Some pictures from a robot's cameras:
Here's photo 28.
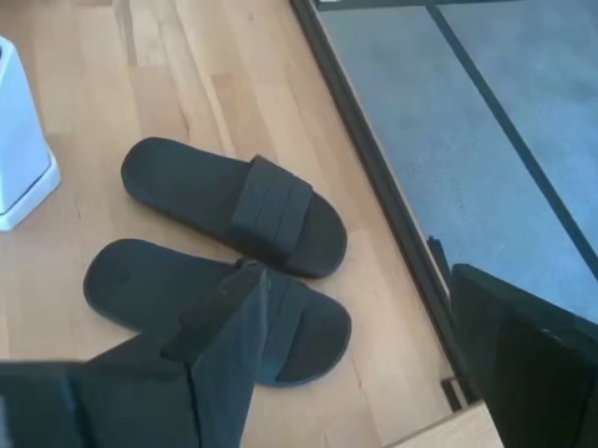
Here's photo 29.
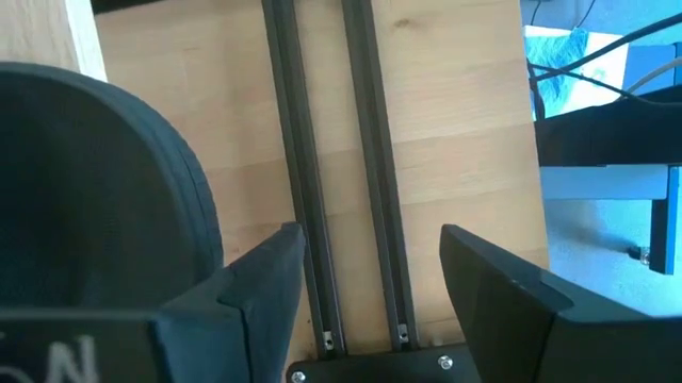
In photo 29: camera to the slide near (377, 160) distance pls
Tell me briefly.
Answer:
Somewhere near 0.26 m.
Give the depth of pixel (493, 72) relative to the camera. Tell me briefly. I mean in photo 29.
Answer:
0.25 m, roughly.
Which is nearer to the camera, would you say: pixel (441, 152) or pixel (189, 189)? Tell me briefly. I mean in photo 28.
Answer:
Pixel (189, 189).
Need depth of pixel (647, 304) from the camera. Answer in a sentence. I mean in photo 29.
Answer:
It's 1.02 m away.
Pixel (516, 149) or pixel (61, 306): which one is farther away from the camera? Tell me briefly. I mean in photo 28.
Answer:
pixel (516, 149)
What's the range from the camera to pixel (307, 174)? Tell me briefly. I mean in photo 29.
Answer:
Roughly 0.26 m.
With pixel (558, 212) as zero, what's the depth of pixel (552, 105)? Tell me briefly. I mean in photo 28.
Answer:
Just about 0.28 m.
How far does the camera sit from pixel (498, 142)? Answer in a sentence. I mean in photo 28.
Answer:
It's roughly 1.77 m from the lens.
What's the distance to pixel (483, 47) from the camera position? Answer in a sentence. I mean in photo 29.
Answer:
The camera is 0.25 m from pixel (483, 47).
